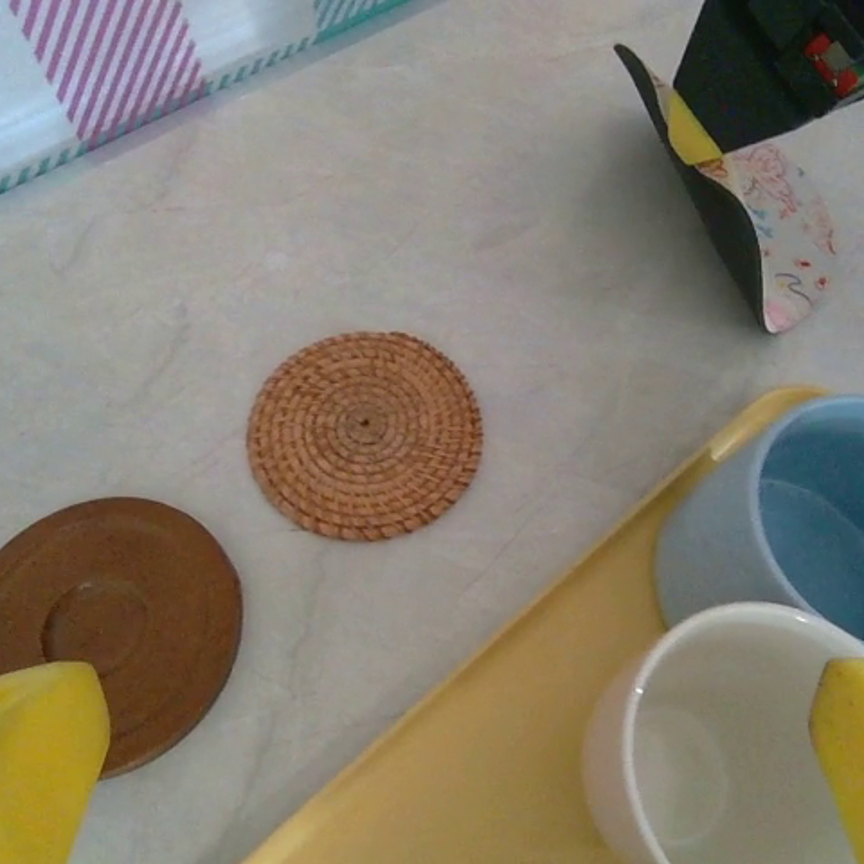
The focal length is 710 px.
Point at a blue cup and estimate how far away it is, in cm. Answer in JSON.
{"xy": [855, 513], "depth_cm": 29.6}
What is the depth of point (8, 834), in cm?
7.4
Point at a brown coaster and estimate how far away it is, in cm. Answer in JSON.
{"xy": [364, 432], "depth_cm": 32.4}
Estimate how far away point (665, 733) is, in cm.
26.3
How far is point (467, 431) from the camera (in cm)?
32.6
